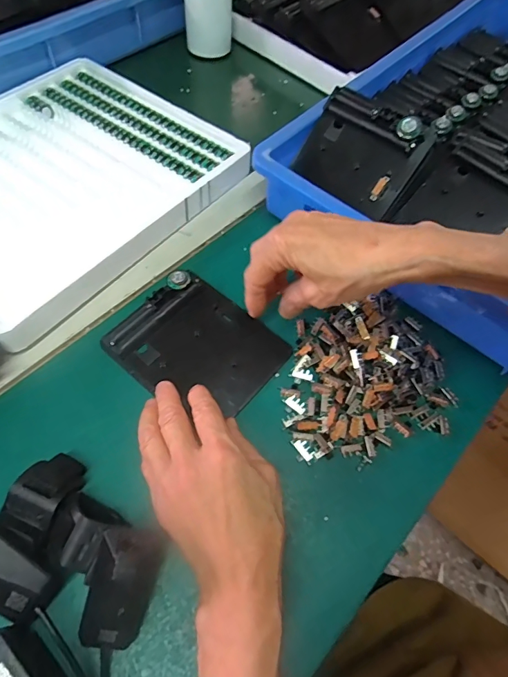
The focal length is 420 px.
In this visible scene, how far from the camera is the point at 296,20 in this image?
569mm

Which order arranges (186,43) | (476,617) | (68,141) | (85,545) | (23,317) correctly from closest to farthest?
1. (85,545)
2. (23,317)
3. (476,617)
4. (68,141)
5. (186,43)

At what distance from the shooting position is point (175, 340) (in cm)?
36.6

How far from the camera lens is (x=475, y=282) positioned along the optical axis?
255 mm

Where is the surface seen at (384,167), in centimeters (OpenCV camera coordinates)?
(12.3, -16.1, 39.4)

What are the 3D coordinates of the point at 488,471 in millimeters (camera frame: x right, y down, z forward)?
(570, 322, 1031)

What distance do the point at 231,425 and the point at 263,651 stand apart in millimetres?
138

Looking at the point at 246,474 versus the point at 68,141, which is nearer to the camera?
the point at 246,474

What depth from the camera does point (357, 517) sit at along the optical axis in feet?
1.010

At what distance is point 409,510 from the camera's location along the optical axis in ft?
1.023

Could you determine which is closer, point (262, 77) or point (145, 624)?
point (145, 624)

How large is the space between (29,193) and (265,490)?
0.381 meters

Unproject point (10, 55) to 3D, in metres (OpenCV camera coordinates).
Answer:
(-0.285, -0.331, 0.488)

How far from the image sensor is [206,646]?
0.809 feet

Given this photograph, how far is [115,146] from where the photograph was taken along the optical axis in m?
0.469

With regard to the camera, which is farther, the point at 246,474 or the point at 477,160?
the point at 477,160

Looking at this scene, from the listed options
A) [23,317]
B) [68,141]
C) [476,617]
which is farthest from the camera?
[68,141]

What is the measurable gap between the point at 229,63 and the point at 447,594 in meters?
0.748

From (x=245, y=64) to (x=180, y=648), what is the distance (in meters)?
0.722

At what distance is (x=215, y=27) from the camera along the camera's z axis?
58.9cm

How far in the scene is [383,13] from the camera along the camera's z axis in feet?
1.957

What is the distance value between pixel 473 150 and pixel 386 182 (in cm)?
10.4

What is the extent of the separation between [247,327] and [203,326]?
4.0 cm
